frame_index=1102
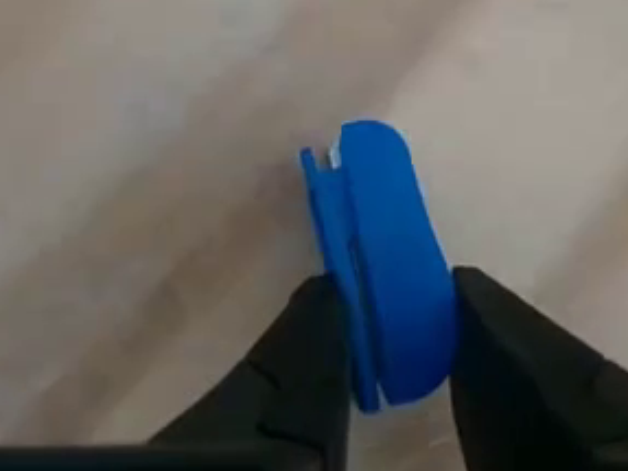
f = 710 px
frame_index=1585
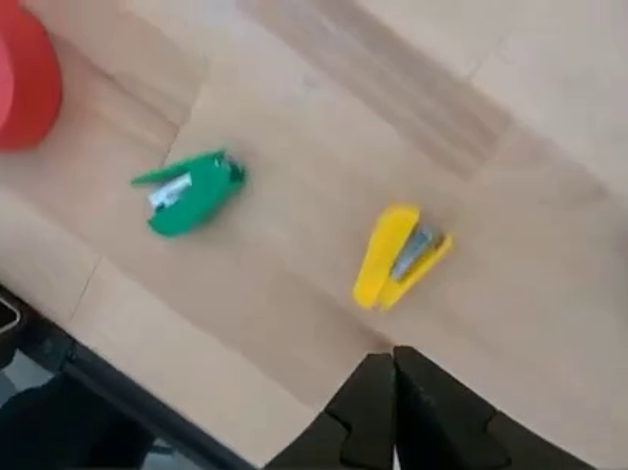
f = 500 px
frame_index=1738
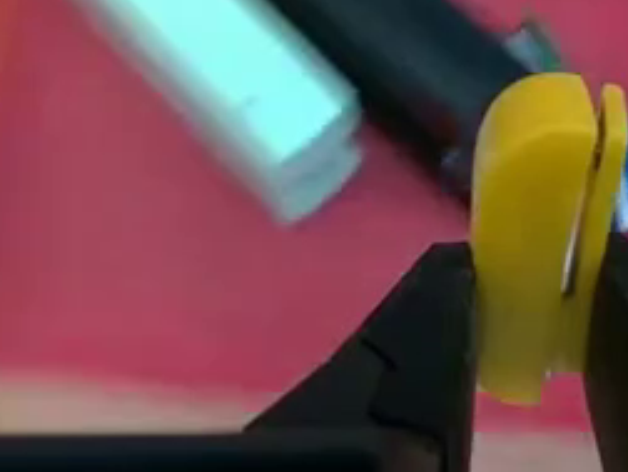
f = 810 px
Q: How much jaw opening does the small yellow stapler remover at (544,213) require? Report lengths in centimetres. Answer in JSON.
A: {"estimate_cm": 1.5}
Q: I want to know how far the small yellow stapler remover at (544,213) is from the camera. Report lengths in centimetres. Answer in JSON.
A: {"estimate_cm": 8.7}
